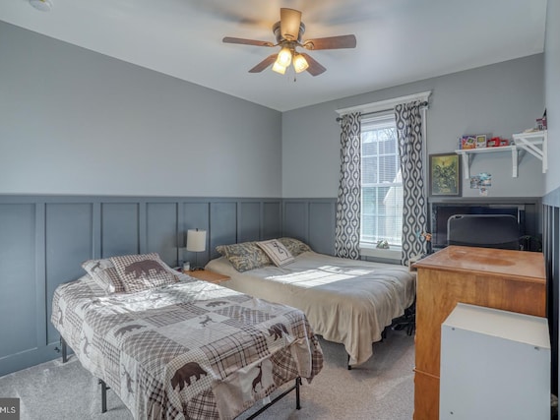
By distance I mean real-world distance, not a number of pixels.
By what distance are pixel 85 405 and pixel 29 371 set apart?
90 cm

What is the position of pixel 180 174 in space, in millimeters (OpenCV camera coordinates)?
(-1213, -430, 3795)

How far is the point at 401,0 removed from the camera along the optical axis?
2.32 metres

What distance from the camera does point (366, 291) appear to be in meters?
2.82

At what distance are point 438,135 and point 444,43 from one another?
109 centimetres

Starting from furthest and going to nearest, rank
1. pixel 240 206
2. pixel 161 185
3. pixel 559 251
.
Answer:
pixel 240 206 > pixel 161 185 > pixel 559 251

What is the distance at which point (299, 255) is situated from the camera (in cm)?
459

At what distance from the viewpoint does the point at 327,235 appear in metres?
4.71

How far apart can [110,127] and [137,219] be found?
3.23ft

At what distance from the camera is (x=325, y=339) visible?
298 centimetres

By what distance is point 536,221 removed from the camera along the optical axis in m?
3.25

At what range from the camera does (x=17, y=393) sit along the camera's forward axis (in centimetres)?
222

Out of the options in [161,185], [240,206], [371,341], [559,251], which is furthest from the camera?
[240,206]

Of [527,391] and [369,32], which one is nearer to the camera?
[527,391]

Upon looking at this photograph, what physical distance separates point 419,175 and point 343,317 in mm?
2088

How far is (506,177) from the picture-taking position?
3.41 metres

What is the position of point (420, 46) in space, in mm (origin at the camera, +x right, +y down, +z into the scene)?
(1318, -1536, 3033)

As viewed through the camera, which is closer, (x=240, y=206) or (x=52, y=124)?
(x=52, y=124)

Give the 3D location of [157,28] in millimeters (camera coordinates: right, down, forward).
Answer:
(-1029, -1530, 2616)

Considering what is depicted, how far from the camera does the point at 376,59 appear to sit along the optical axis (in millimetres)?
3280

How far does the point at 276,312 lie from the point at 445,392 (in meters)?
1.09

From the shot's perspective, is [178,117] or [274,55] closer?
[274,55]

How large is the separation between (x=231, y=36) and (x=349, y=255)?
305 cm
